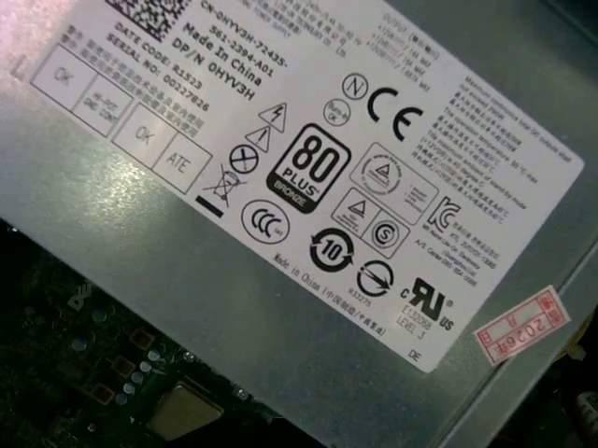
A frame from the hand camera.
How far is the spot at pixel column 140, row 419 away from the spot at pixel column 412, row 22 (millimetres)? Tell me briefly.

The distance is about 224 mm.

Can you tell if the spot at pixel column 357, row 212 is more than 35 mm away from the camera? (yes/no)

yes

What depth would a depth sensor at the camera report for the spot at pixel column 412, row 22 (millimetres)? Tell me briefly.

Around 56 mm.

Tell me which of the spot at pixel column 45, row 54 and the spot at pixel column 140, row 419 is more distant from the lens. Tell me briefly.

It's the spot at pixel column 140, row 419.

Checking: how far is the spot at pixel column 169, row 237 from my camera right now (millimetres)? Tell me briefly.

57 mm, roughly.

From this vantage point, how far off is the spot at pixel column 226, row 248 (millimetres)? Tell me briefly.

Roughly 57 mm.

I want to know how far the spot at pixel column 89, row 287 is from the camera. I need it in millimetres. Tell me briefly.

That's 196 mm.

